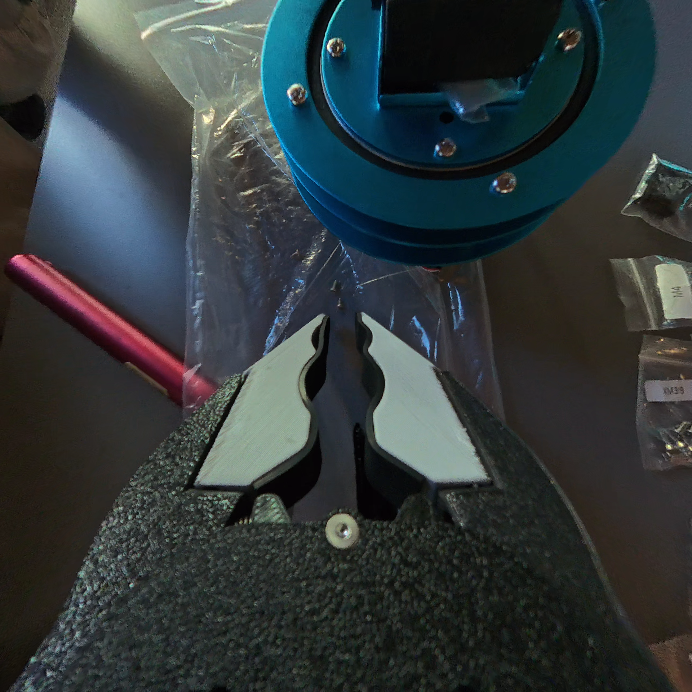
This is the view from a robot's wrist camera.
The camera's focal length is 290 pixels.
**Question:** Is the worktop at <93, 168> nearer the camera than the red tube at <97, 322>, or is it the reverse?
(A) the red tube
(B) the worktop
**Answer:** (A) the red tube

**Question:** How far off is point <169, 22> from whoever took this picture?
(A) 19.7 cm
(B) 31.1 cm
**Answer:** (A) 19.7 cm

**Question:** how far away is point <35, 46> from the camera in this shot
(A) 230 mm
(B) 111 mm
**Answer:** (A) 230 mm

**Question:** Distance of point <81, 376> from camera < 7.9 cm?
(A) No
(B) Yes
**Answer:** (A) No

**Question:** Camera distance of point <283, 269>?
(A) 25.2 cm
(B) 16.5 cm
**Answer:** (B) 16.5 cm

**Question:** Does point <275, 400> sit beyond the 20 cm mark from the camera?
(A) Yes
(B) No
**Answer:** (B) No

